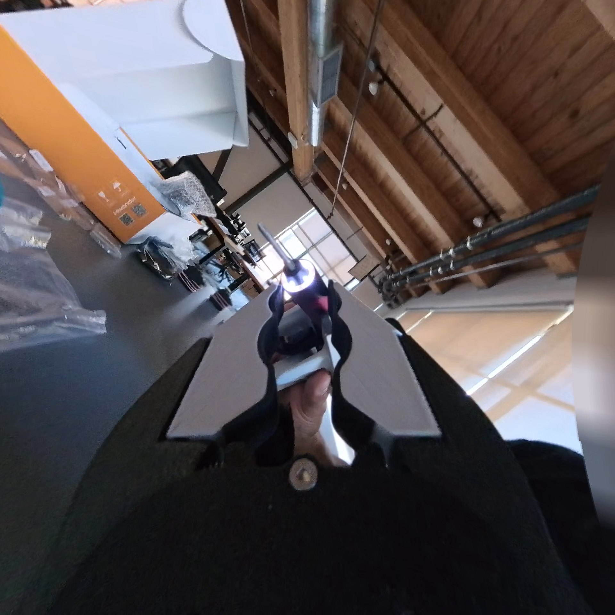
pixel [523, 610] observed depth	3.7cm
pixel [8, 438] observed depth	13.7cm
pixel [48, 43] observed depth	33.6cm
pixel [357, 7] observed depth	254.3cm
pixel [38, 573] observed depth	11.6cm
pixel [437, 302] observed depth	461.3cm
